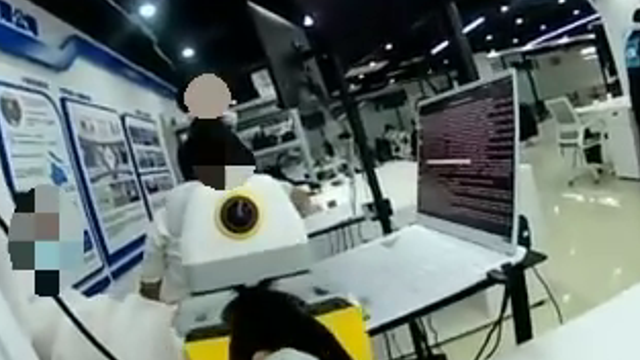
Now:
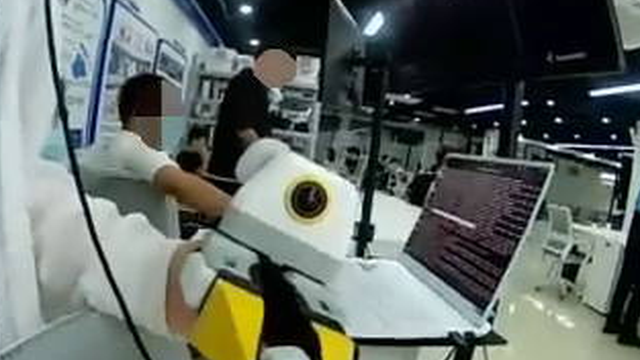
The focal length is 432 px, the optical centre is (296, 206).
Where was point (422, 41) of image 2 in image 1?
[344, 10]
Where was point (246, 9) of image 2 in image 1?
[188, 52]
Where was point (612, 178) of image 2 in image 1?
[593, 51]
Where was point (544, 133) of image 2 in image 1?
[513, 39]
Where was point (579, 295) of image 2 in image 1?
[611, 172]
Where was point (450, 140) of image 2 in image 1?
[431, 85]
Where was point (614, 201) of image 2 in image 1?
[604, 71]
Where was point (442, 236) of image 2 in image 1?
[445, 183]
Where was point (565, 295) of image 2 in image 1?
[598, 178]
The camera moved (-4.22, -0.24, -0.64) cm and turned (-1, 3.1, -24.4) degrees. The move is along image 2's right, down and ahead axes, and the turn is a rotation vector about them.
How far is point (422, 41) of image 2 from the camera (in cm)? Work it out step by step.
Same point in image 1: (344, 10)
Lens distortion: too large to triangulate
Depth ≈ 77.1 cm
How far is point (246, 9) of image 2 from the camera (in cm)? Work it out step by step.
Same point in image 1: (188, 52)
Lens distortion: too large to triangulate
Depth ≈ 461.4 cm
